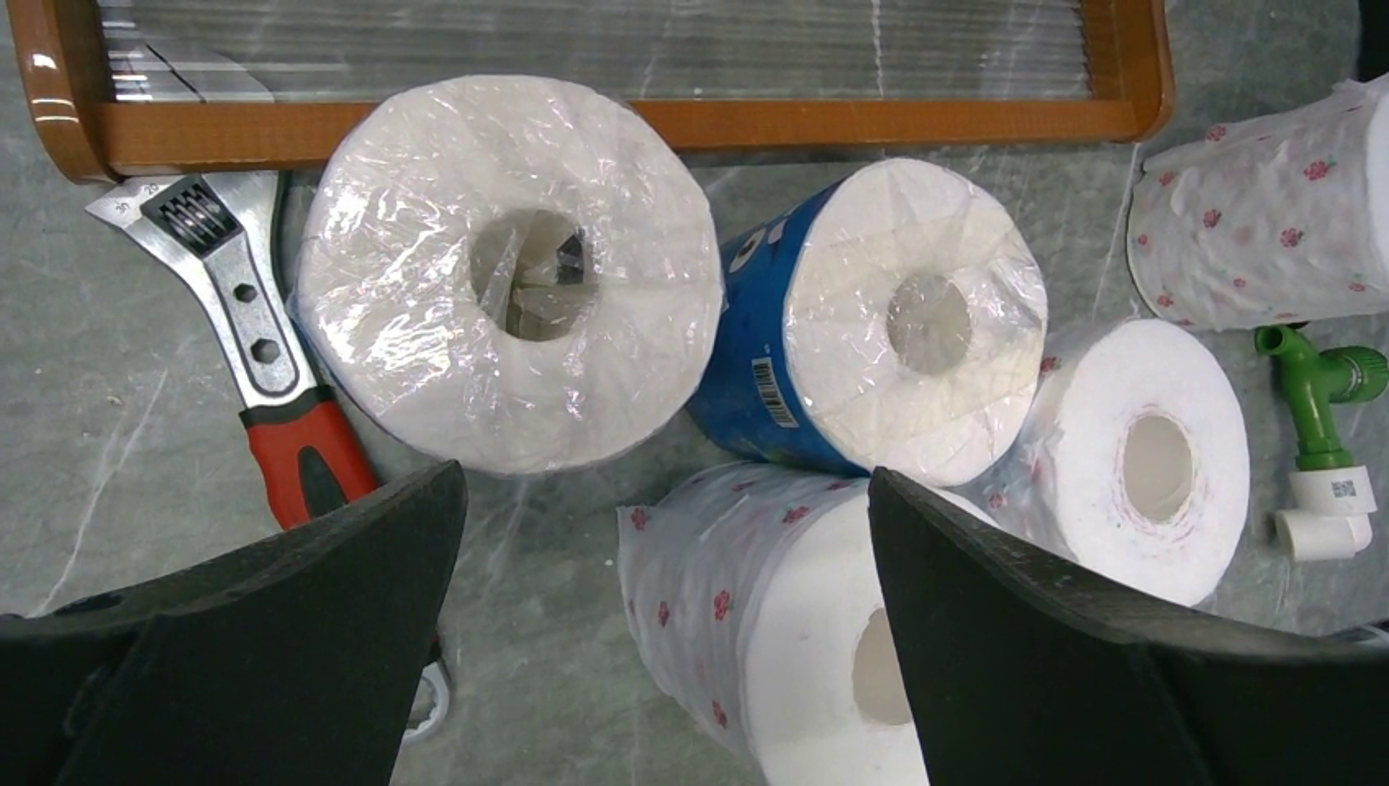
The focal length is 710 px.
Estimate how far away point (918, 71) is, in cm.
36.2
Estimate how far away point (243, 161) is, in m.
0.228
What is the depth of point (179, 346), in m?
0.241
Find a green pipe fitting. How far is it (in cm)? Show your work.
Position in the image: (1329, 377)
Edges: (1321, 352), (1321, 469)
Span in the image = 469 - 352 = 117 px
Real span ≈ 7.6 cm
Distance = focal length * real span / span in the image = 710 * 7.6 / 117 = 46.1 cm
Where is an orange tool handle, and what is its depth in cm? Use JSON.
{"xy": [305, 449], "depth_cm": 24.2}
